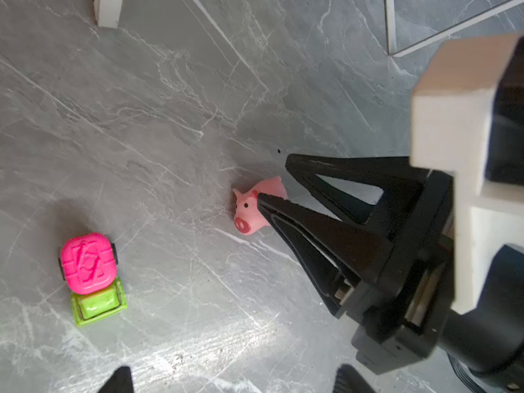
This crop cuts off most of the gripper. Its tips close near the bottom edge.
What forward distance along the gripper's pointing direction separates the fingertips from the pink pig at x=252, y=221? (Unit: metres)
About 0.14 m, forward only.

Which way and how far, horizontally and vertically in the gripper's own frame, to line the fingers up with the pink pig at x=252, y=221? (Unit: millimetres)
Go 14 mm right and 25 mm down.

